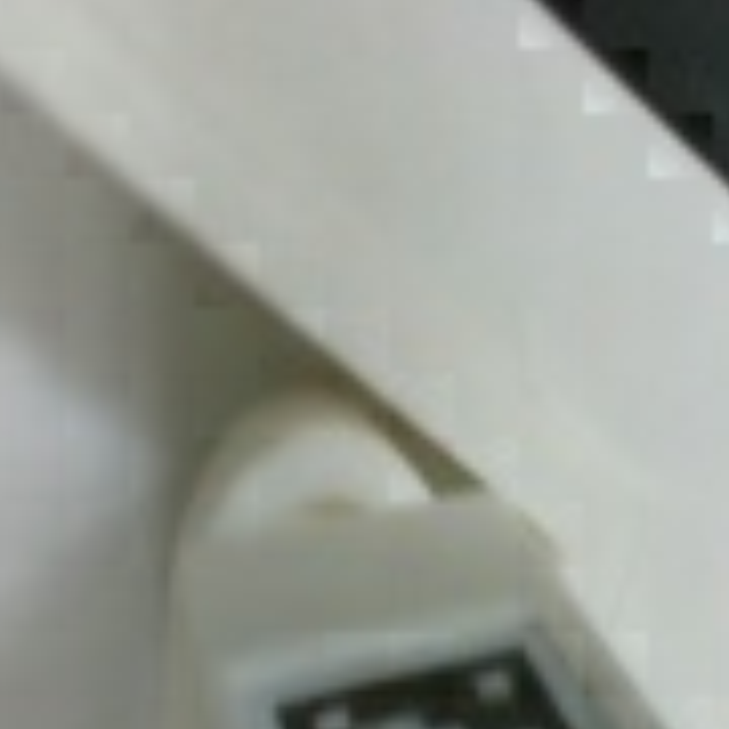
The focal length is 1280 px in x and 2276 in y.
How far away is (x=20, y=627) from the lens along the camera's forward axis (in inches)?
5.80

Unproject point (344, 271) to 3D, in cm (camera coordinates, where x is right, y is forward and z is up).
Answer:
(-0.2, 12.5, 0.5)

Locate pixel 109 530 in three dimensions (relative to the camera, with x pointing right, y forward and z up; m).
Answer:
(-0.029, 0.148, -0.011)

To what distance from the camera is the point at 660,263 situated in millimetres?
129

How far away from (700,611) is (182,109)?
2.34 inches

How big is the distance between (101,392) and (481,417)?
46mm

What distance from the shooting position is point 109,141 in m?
0.121

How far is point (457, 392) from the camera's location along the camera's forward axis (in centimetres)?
12.7

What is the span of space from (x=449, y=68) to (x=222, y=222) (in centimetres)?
2.3

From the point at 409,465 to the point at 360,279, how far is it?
0.013 m

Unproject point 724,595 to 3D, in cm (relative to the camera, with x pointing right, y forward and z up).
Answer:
(3.8, 13.1, -1.4)

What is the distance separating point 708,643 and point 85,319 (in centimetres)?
7.1

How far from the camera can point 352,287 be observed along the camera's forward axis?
0.125m

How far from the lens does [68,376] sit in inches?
5.77

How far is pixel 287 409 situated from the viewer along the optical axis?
0.139 m

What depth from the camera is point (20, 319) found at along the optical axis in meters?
0.146

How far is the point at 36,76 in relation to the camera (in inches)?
4.74
